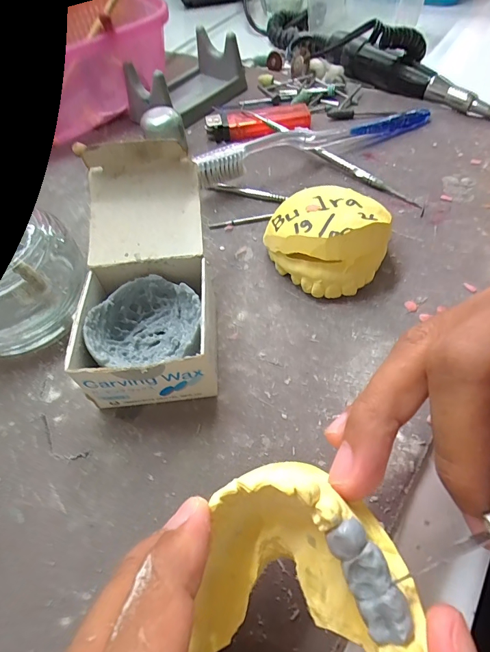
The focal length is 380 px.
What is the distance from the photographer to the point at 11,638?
0.126 metres

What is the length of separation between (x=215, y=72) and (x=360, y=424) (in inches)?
13.85

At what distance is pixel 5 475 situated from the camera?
0.517 ft

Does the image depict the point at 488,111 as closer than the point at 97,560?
No

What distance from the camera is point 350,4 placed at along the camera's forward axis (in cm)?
40.7

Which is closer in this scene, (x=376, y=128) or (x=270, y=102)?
(x=376, y=128)

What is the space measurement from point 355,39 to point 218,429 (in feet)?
1.127

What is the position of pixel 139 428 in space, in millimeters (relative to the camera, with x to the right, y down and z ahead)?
(-45, 44, 165)

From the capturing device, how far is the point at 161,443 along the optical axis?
0.525 feet

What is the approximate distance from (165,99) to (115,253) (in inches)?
6.85

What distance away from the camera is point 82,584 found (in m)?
0.133

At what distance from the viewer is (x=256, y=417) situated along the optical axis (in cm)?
16.4

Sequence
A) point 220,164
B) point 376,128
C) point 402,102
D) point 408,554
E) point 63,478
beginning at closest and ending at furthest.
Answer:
point 408,554, point 63,478, point 220,164, point 376,128, point 402,102

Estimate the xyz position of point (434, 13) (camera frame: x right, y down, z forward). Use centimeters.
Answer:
(21.4, -35.4, 43.2)

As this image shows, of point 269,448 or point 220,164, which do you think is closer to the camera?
point 269,448

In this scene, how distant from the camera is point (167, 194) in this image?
0.185m

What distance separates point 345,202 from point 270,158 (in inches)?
4.30

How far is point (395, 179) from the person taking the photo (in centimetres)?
25.1

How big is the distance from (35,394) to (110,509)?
6.8 cm

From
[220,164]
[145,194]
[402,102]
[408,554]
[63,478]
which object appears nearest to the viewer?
[408,554]

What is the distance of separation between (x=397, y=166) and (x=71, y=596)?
28.7 centimetres

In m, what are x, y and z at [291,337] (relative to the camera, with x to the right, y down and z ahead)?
(0.022, 0.006, 0.186)

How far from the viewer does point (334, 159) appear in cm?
25.8
